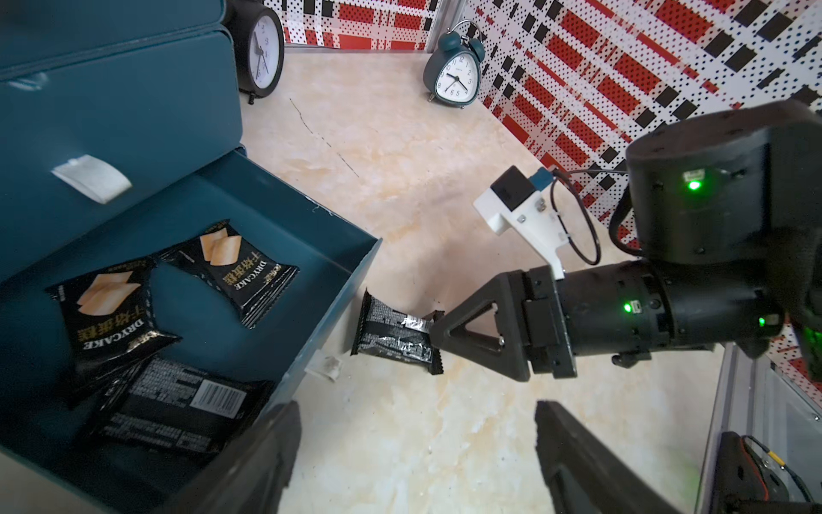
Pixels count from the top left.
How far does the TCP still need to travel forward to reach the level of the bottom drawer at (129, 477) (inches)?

Estimated 1.1 in.

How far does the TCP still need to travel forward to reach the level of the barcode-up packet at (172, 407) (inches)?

Estimated 2.0 in.

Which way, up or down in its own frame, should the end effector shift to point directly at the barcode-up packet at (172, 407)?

It's down in the gripper's frame.

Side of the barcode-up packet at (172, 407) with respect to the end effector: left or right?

Easy: left.

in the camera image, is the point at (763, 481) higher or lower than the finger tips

The point at (763, 481) is lower in the camera image.

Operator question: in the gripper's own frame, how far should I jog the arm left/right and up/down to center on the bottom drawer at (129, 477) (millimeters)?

You'd move 157 mm to the left and 86 mm down.

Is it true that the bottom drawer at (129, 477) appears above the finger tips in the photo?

No.

